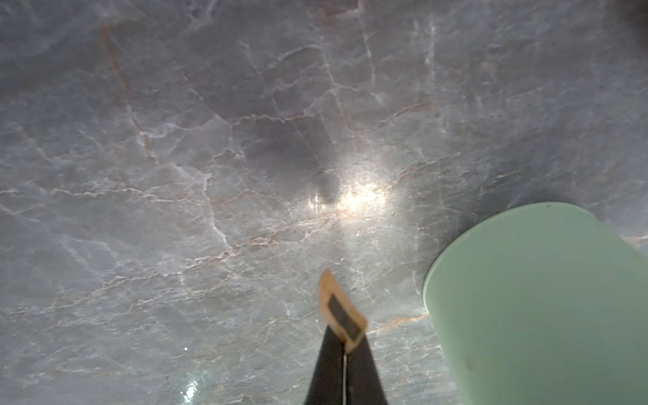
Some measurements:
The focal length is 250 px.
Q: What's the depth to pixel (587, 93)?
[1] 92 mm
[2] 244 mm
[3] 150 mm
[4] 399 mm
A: 1
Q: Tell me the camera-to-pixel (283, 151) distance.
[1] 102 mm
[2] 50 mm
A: 1
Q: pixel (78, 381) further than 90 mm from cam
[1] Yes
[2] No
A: 1
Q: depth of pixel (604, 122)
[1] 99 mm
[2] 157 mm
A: 1
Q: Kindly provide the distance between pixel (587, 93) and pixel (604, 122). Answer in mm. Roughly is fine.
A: 19 mm
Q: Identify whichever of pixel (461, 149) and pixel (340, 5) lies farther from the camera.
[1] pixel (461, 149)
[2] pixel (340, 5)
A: 1
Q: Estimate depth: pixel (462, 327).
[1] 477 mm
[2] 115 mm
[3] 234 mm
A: 2
